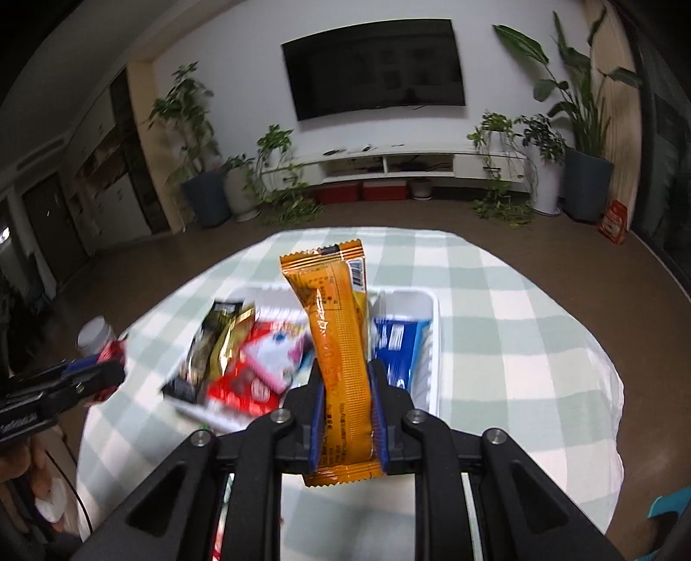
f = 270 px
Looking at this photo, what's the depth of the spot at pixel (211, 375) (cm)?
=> Roughly 22.9 cm.
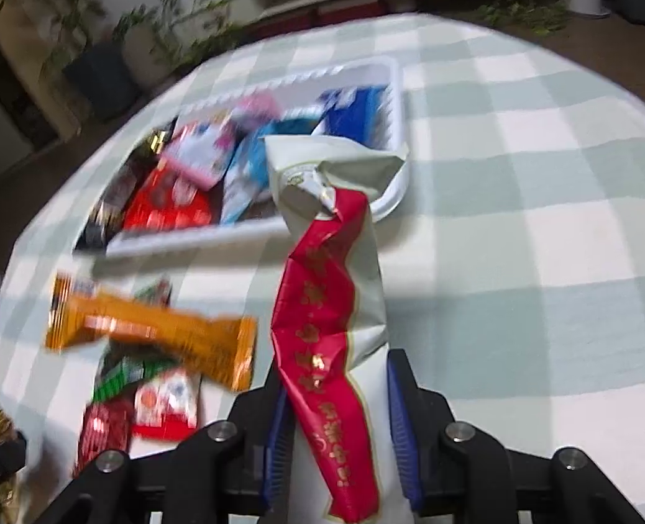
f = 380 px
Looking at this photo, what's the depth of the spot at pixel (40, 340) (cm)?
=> Roughly 26.6 cm.
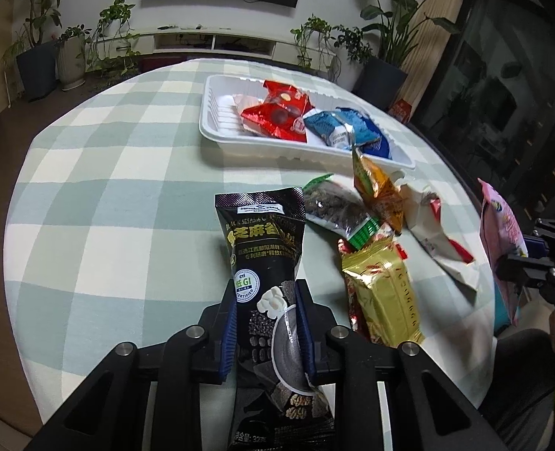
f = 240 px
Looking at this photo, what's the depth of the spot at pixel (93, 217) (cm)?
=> Roughly 14.4 cm.
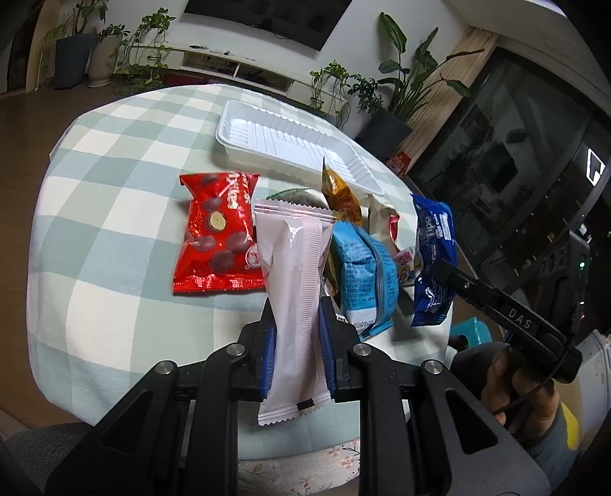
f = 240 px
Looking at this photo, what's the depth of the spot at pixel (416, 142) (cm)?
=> Roughly 224.6 cm.
